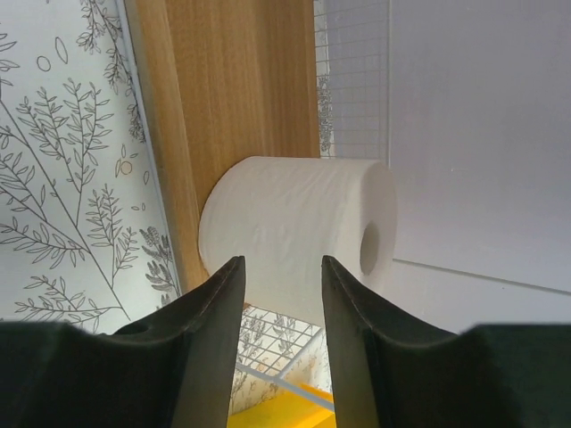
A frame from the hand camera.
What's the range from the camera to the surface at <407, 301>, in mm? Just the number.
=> 461
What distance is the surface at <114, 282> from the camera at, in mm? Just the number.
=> 204
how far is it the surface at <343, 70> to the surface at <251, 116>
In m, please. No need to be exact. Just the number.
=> 0.16
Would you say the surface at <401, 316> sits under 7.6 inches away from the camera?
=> Yep.
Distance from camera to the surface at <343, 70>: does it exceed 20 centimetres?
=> Yep.
